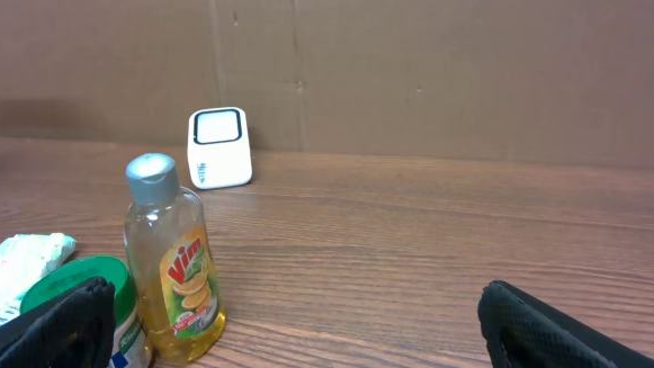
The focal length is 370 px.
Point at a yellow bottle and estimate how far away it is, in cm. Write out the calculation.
Pixel: (172, 271)
Opposite edges: (130, 265), (208, 249)
Apparent size = √((208 − 130)² + (265 − 249)²) = 80 px
Actual size ≈ 5.4 cm
Depth = focal length × actual size / apparent size = 370 × 5.4 / 80 = 25.0 cm
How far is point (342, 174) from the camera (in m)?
0.567
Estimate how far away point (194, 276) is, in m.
0.265
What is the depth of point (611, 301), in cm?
32.1
